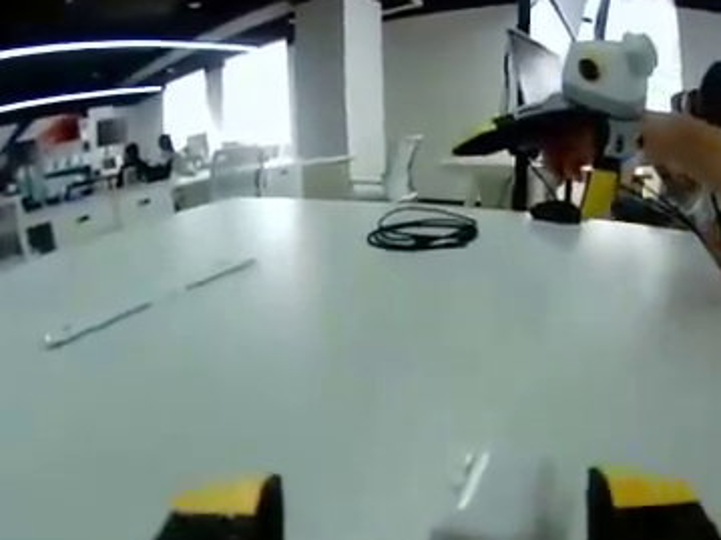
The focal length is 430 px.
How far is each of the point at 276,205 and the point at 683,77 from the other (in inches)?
176.59

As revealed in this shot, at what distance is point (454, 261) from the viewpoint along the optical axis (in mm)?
490

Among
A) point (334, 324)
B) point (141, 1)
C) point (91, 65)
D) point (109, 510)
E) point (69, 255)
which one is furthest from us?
point (91, 65)

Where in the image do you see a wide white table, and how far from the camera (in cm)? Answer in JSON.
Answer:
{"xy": [278, 380], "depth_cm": 27.4}

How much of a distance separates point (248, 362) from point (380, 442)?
13.3 cm

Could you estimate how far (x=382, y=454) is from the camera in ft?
0.65

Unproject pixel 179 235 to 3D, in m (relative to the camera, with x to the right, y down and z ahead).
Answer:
(-0.355, -0.067, 0.771)

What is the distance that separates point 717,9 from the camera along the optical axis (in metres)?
2.57

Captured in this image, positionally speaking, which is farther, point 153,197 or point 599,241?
point 153,197

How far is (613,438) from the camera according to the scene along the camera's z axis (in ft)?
0.59

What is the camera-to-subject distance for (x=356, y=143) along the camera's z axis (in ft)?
14.21

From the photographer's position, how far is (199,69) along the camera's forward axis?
5670 millimetres

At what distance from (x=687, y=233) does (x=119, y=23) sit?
17.760ft

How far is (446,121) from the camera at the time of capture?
4.60 m

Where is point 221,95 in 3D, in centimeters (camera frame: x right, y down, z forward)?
(-209.6, -252.3, 559.4)

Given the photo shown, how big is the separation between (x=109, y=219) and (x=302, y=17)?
3.35 m

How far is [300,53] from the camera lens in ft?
14.03

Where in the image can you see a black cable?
(420, 229)

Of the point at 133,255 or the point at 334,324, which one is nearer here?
the point at 334,324
